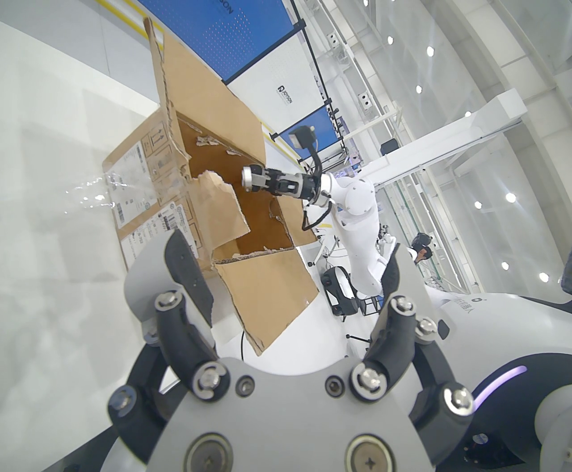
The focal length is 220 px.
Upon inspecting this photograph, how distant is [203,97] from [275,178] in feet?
0.636

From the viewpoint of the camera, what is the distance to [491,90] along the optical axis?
13.161ft

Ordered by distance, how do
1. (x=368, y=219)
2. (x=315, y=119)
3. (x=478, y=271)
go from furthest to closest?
1. (x=478, y=271)
2. (x=315, y=119)
3. (x=368, y=219)

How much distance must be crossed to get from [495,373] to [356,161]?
6094mm

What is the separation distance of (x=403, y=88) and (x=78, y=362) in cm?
751.4

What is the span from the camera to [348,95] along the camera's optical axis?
18.665 feet

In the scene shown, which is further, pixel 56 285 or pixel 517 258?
pixel 517 258

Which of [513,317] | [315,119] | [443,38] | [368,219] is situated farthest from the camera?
[443,38]

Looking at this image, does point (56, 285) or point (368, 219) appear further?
point (368, 219)

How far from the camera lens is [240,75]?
93.38 inches

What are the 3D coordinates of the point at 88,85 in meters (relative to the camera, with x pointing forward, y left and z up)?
(0.363, 0.379, 0.280)

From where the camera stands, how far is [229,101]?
0.461 meters

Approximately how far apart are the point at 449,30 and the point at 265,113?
486.5cm

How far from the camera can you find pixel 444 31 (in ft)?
14.203

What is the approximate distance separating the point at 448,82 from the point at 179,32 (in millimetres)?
5791

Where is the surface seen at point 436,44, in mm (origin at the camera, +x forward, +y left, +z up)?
(4505, -3328, 4435)

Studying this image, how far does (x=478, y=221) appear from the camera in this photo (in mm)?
5693

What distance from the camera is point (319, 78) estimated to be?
2.731 meters

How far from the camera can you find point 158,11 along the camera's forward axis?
155.7cm

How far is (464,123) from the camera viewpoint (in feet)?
13.686

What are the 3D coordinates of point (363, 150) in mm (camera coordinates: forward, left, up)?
(6001, -2037, 2428)

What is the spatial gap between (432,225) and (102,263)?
7.268 meters
